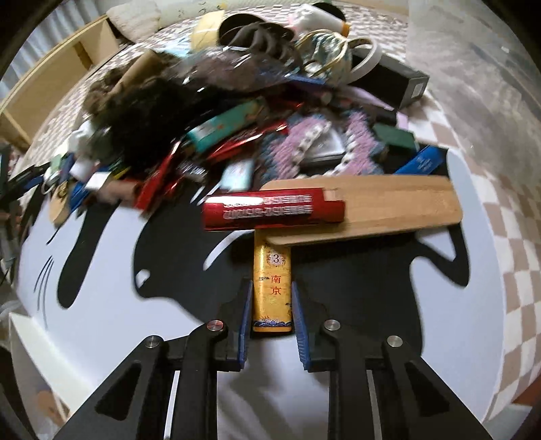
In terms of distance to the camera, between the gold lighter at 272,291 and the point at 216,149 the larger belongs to the point at 216,149.
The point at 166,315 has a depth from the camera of 12.2 cm.
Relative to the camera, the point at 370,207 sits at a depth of 12.7 cm.
